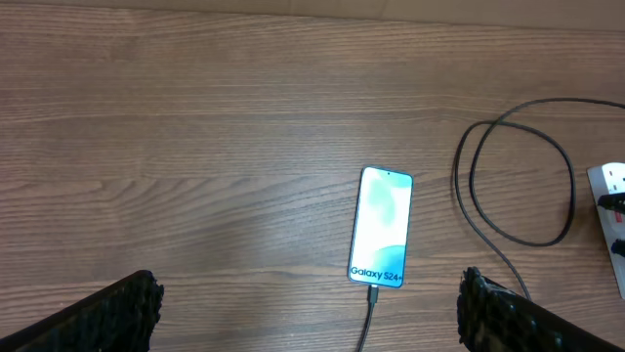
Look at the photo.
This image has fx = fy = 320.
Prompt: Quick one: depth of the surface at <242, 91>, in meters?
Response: 0.456 meters.

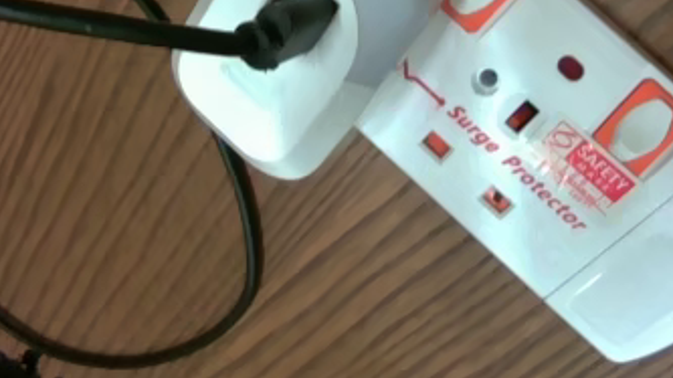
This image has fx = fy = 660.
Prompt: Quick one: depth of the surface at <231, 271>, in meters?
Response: 0.257 meters.

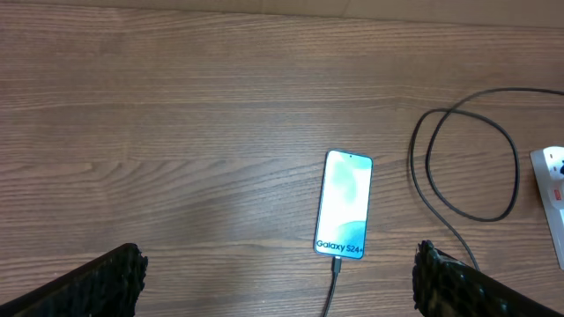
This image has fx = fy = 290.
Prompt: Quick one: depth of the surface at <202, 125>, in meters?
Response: 0.437 meters.

